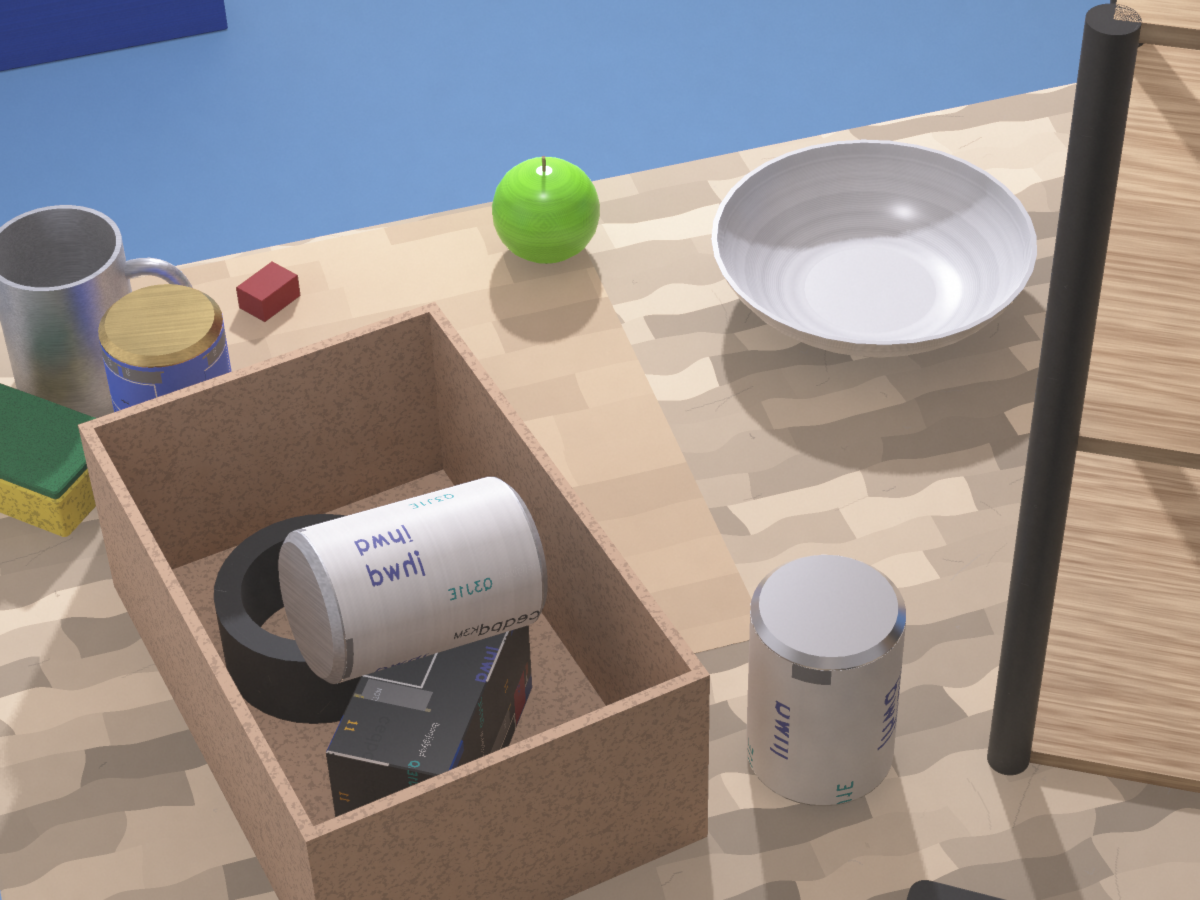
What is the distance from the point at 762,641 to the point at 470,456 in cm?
24.5

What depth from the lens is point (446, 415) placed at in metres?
1.386

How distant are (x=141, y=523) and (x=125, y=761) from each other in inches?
5.19

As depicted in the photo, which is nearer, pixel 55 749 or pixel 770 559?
pixel 55 749

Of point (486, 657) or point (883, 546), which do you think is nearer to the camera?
point (486, 657)

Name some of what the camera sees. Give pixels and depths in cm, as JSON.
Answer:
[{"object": "bowl", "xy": [874, 246], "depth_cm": 156.3}, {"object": "mug", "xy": [68, 313], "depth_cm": 141.2}]

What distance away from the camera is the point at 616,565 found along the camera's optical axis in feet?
3.974

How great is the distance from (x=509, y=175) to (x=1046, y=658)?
0.457 metres

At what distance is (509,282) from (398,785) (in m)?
0.449

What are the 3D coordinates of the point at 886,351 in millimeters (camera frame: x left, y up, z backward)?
(-163, 56, -1445)

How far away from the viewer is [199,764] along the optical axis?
128.3cm

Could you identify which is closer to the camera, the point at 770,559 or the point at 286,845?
the point at 286,845

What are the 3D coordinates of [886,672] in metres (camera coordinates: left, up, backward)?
(-0.135, -0.105, -1.199)

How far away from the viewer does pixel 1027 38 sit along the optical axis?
3022 millimetres

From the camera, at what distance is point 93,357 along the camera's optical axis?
4.720ft

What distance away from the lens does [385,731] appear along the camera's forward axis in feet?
3.914

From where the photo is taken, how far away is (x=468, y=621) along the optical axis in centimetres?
118.5

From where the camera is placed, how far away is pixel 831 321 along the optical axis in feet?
4.964
